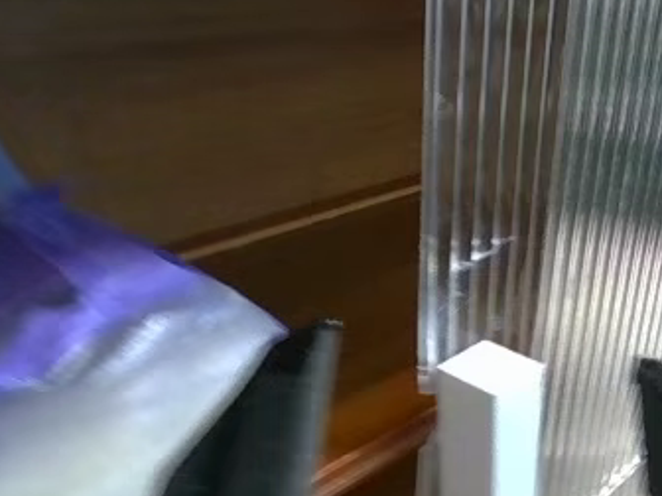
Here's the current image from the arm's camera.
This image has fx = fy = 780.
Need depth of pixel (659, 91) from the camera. ~0.225 m
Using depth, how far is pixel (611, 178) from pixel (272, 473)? ~0.176 m
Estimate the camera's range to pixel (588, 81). ~0.207 m
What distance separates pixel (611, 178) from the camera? ~0.226 m
